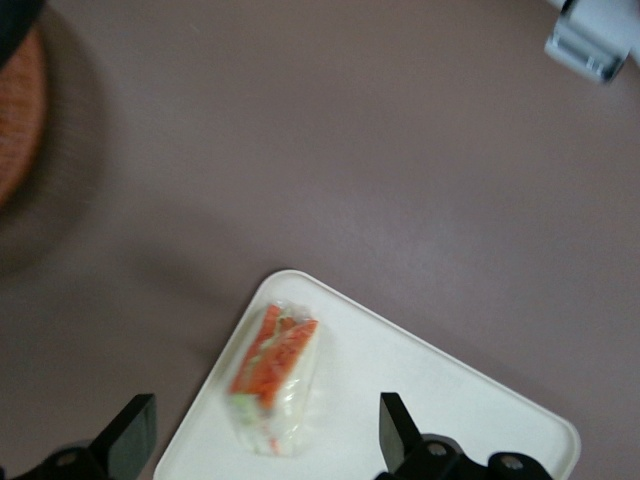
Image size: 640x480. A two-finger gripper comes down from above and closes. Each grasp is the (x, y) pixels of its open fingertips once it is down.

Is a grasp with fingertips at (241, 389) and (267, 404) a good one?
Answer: No

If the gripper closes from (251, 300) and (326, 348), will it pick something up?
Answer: No

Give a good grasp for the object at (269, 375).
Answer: [[220, 355], [308, 400]]

